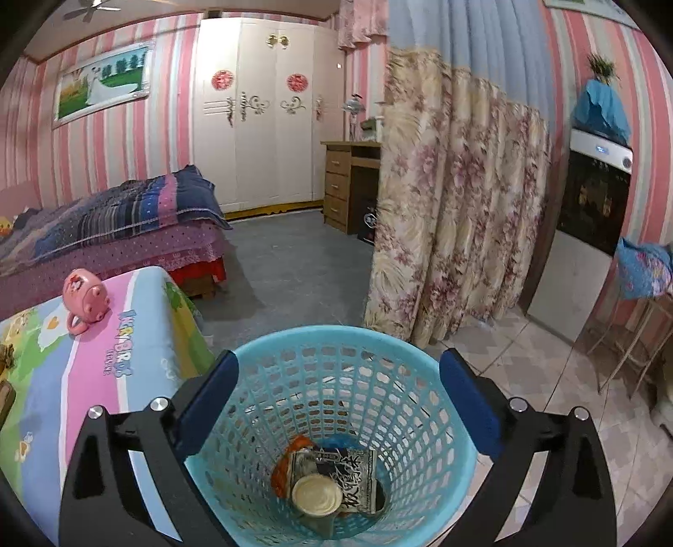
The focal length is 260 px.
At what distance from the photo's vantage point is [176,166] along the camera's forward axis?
228.4 centimetres

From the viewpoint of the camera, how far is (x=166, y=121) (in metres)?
1.974

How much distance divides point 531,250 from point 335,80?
2.543m

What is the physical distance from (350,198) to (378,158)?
1.330ft

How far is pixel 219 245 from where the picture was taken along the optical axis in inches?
40.38

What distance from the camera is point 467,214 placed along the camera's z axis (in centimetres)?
67.3

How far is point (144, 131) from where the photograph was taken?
1.884m

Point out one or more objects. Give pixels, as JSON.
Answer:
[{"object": "turquoise mesh basket", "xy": [337, 379]}, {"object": "printed wrapper", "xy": [358, 476]}]

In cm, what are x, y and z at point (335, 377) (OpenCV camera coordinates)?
(-0.2, 12.5, 30.6)

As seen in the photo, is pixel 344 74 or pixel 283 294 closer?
pixel 283 294

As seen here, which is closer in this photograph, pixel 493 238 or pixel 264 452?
pixel 264 452

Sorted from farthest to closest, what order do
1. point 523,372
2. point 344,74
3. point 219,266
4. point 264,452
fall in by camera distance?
1. point 344,74
2. point 219,266
3. point 523,372
4. point 264,452

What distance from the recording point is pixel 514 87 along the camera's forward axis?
54.8cm

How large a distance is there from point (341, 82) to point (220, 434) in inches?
120.67

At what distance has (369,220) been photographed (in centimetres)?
184.2

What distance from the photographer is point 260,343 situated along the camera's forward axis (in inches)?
10.24

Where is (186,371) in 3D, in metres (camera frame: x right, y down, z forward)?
(-0.206, 0.130, 0.293)

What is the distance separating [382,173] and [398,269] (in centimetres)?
25.0
